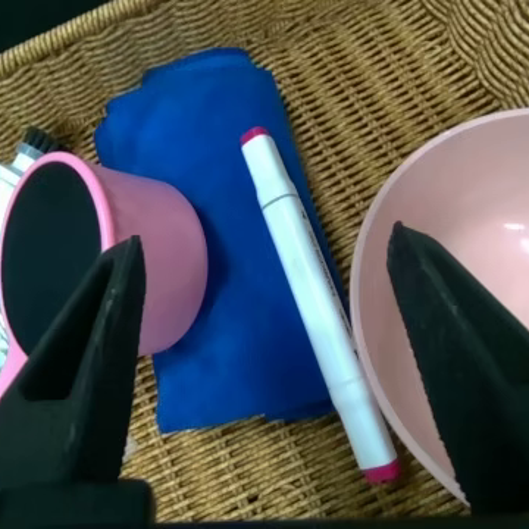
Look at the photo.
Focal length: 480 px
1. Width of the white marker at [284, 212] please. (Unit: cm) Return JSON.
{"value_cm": 1.7}
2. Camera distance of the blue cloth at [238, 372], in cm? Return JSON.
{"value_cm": 19.5}
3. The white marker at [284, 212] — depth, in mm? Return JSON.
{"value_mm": 202}
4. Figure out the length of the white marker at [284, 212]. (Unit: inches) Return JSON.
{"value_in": 6.0}
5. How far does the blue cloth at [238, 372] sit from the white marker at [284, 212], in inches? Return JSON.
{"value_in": 2.7}
